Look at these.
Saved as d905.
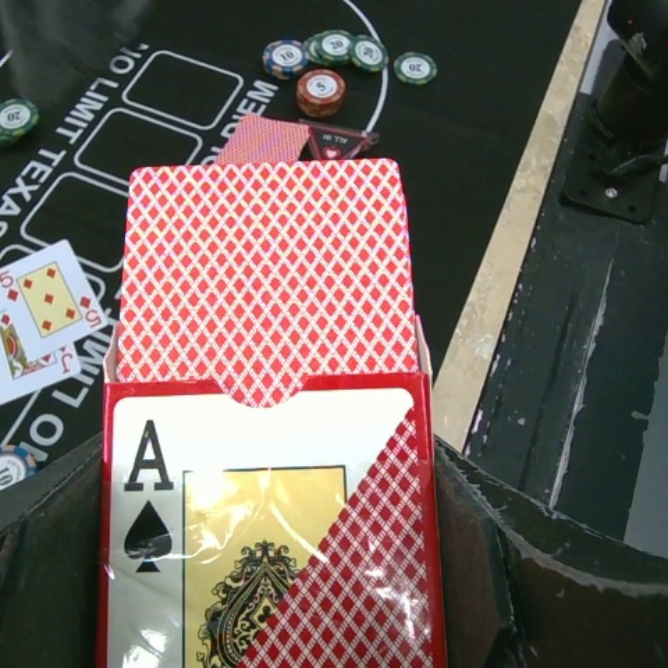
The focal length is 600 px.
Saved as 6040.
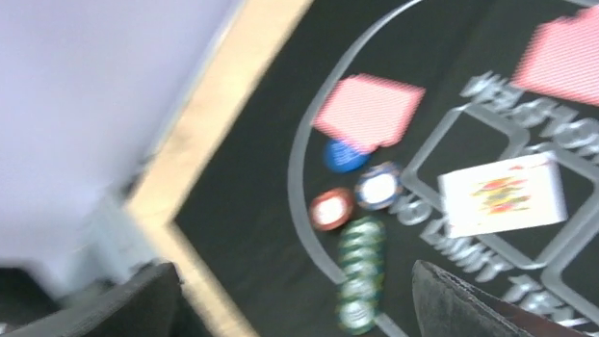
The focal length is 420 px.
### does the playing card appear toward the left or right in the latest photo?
right

